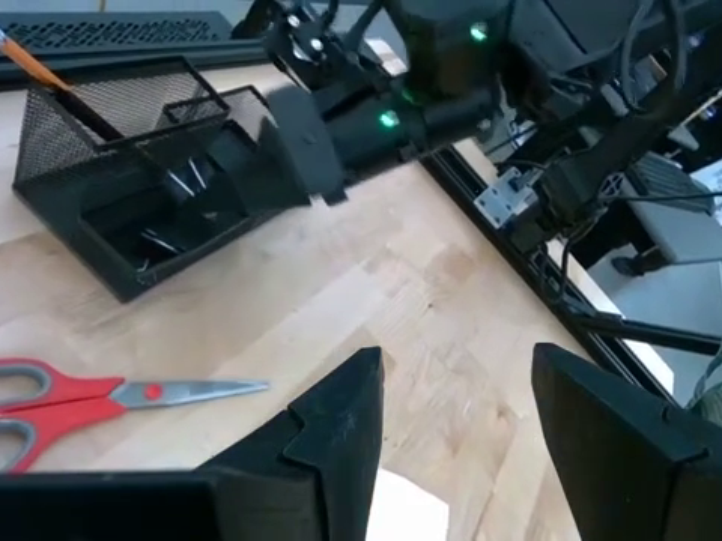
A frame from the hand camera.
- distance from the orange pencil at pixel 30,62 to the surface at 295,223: 23.7 cm
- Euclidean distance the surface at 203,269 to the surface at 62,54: 20.6 cm
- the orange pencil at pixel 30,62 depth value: 26.4 cm
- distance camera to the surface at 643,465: 6.1 cm
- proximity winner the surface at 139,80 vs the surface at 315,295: the surface at 139,80
